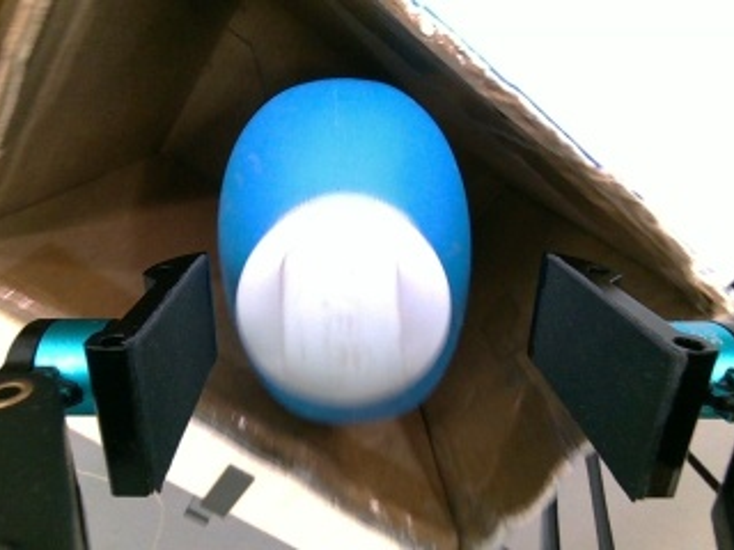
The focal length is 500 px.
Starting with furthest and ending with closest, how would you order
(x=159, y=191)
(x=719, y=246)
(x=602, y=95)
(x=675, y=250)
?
(x=719, y=246), (x=602, y=95), (x=159, y=191), (x=675, y=250)

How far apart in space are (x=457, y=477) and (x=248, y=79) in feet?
0.658

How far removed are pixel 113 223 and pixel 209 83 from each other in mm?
116

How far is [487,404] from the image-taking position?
0.165 meters

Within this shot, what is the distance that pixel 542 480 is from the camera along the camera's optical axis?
13.0 centimetres

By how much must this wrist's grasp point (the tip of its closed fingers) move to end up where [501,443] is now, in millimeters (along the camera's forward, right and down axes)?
(35, 38, 42)

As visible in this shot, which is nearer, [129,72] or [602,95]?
[129,72]

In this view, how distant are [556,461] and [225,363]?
90 mm

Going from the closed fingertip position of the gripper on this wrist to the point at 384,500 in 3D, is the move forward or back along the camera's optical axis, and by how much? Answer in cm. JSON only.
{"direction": "forward", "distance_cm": 1.8}

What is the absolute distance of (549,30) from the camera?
244 millimetres

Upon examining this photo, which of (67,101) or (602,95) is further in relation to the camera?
(602,95)

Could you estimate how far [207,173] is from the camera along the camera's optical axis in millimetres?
255

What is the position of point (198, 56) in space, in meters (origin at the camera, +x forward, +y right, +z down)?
(0.216, -0.075, -0.097)

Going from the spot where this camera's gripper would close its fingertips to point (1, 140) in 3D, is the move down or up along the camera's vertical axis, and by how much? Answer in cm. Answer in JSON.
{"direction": "up", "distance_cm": 3.4}

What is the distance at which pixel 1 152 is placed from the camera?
9.5 cm

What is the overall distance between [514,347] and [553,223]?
50 millimetres

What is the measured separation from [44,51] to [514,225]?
7.06 inches

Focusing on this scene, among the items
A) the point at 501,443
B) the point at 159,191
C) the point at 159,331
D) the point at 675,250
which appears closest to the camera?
the point at 159,331

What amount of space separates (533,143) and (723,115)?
224 mm

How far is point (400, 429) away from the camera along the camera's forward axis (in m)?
0.168

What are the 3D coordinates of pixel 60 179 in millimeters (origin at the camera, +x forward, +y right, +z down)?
(139, -90, -28)

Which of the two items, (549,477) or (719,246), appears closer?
(549,477)

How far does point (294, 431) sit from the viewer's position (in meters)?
0.130

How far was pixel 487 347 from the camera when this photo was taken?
0.183 metres

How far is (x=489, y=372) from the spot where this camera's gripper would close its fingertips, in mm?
76

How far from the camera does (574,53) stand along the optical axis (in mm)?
248

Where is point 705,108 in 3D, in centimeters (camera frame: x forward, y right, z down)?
(26.1, 16.9, -8.3)
